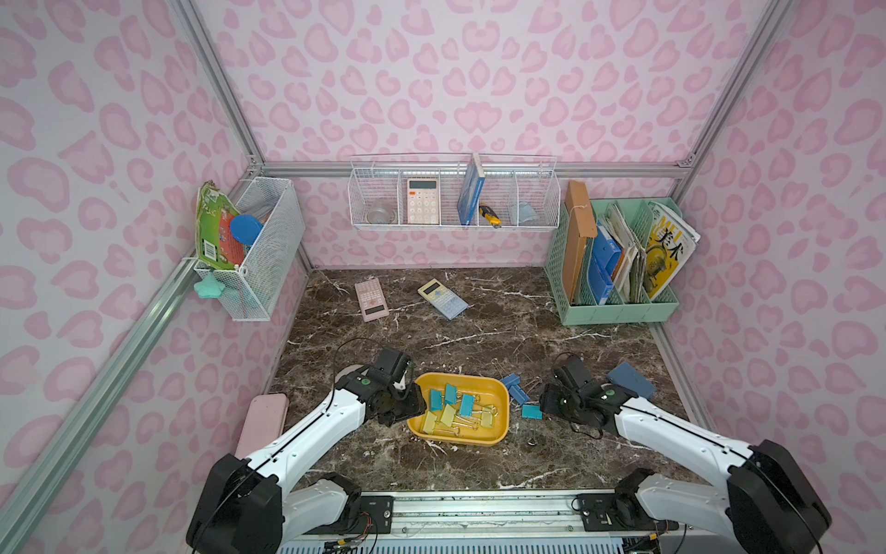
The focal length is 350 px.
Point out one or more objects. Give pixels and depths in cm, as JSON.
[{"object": "yellow plastic storage box", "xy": [472, 409], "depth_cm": 88.7}, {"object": "white wire basket", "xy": [248, 285], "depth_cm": 72.3}, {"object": "brown folder", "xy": [581, 225], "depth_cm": 85.2}, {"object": "green snack package", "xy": [216, 242], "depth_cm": 71.6}, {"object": "yellow black small tool", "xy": [493, 219], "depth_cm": 94.1}, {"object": "mint star toy", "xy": [212, 288], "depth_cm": 63.8}]
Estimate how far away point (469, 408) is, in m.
0.887
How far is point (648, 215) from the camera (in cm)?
101.5
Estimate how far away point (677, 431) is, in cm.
51.2
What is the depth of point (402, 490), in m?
0.786
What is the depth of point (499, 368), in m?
0.974
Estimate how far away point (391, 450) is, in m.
0.839
